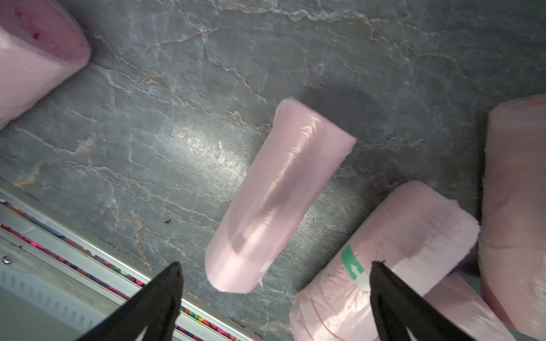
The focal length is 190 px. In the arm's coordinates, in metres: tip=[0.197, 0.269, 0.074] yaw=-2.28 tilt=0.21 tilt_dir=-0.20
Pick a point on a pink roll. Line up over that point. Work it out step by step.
Pink roll: at (306, 148)
Spot straight below the gripper: (278, 242)
Gap right in the image ≈ 0.014 m
Gap up in the image ≈ 0.056 m
Image right, in the arm's axes = (cos(yaw), sin(yaw)) = (cos(-2.28), sin(-2.28)) = (-0.651, -0.759)
Image up, in the arm's axes = (-sin(yaw), cos(yaw)) = (0.759, -0.651)
Move = gap right × image right + gap up × image up = 0.014 × (-0.651, -0.759) + 0.056 × (0.759, -0.651) = (0.033, -0.047) m
Goal = tip + move = (0.197, 0.269) + (0.033, -0.047) = (0.230, 0.222) m
Distance to move = √(0.033² + (-0.047)²) = 0.057 m
Lined up already (within 0.02 m)? 0.057 ≥ 0.02, so no
